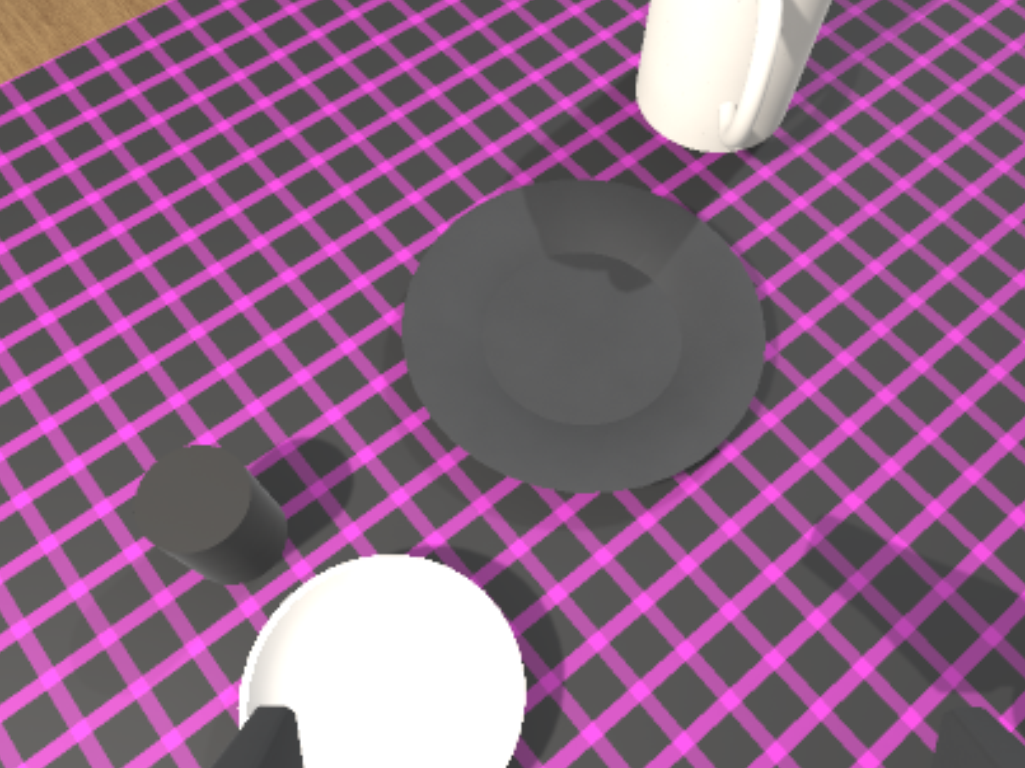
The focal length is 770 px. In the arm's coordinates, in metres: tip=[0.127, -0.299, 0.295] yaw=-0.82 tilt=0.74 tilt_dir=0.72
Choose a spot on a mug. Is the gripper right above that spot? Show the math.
Mug: at (715, 62)
Where the gripper would land if it went straight down: (552, 764)
Error right in the image: about 0.075 m
Error up in the image: about 0.309 m
Image right, in the arm's axes = (cos(yaw), sin(yaw)) = (cos(-0.82), sin(-0.82)) = (0.682, -0.731)
Image up, in the arm's axes = (-sin(yaw), cos(yaw)) = (0.731, 0.682)
Move = error right * image right + error up * image up = 0.075 * (0.682, -0.731) + 0.309 * (0.731, 0.682) = (0.277, 0.156) m
Target = tip + move = (0.127, -0.299) + (0.277, 0.156) = (0.404, -0.143) m
Distance to move = sqrt(0.277^2 + 0.156^2) = 0.318 m
Lined up (within 0.02 m)? 0.318 >= 0.02, so no
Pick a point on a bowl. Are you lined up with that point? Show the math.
Bowl: at (390, 698)
Where the gripper would land if it went straight down: (552, 764)
Error right in the image: about -0.064 m
Error up in the image: about 0.024 m
Image right, in the arm's axes = (cos(yaw), sin(yaw)) = (cos(-0.82), sin(-0.82)) = (0.682, -0.731)
Image up, in the arm's axes = (-sin(yaw), cos(yaw)) = (0.731, 0.682)
Move = error right * image right + error up * image up = -0.064 * (0.682, -0.731) + 0.024 * (0.731, 0.682) = (-0.026, 0.063) m
Target = tip + move = (0.127, -0.299) + (-0.026, 0.063) = (0.101, -0.236) m
Distance to move = sqrt((-0.026)^2 + 0.063^2) = 0.068 m
Lined up (within 0.02 m)? 0.068 >= 0.02, so no
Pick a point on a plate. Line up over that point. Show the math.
Plate: at (583, 336)
Where the gripper would land if it went straight down: (552, 764)
Error right in the image: about 0.015 m
Error up in the image: about 0.189 m
Image right, in the arm's axes = (cos(yaw), sin(yaw)) = (cos(-0.82), sin(-0.82)) = (0.682, -0.731)
Image up, in the arm's axes = (-sin(yaw), cos(yaw)) = (0.731, 0.682)
Move = error right * image right + error up * image up = 0.015 * (0.682, -0.731) + 0.189 * (0.731, 0.682) = (0.148, 0.118) m
Target = tip + move = (0.127, -0.299) + (0.148, 0.118) = (0.275, -0.181) m
Distance to move = sqrt(0.148^2 + 0.118^2) = 0.189 m
Already lined up (within 0.02 m)? 0.189 >= 0.02, so no
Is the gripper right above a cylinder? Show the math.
Cylinder: at (209, 514)
Where the gripper would land if it went straight down: (552, 764)
Error right in the image: about -0.128 m
Error up in the image: about 0.084 m
Image right, in the arm's axes = (cos(yaw), sin(yaw)) = (cos(-0.82), sin(-0.82)) = (0.682, -0.731)
Image up, in the arm's axes = (-sin(yaw), cos(yaw)) = (0.731, 0.682)
Move = error right * image right + error up * image up = -0.128 * (0.682, -0.731) + 0.084 * (0.731, 0.682) = (-0.026, 0.151) m
Target = tip + move = (0.127, -0.299) + (-0.026, 0.151) = (0.101, -0.148) m
Distance to move = sqrt((-0.026)^2 + 0.151^2) = 0.153 m
Lined up (within 0.02 m)? 0.153 >= 0.02, so no
